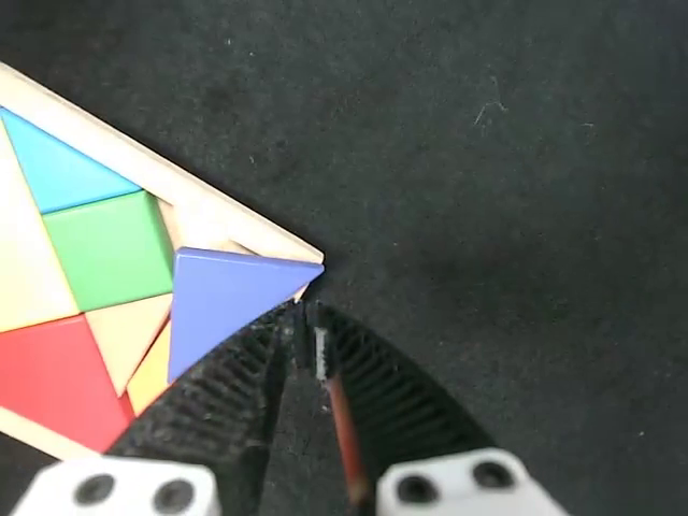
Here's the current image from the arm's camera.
[request] Pixel (247, 110): less than 95 mm from camera?
(a) No
(b) Yes
[reply] a
[request] Pixel (196, 423) vs pixel (527, 468): is the first one nearer the camera?
(a) Yes
(b) No
[reply] a
[request] Is pixel (574, 103) out past 100 mm from the camera?
(a) No
(b) Yes
[reply] b
[request] Checking: how far is pixel (574, 103) from pixel (247, 110)?
(a) 109 mm
(b) 235 mm
(c) 504 mm
(d) 51 mm
[reply] a
[request] From the camera, how far is pixel (151, 74)?
(a) 112 mm
(b) 158 mm
[reply] b
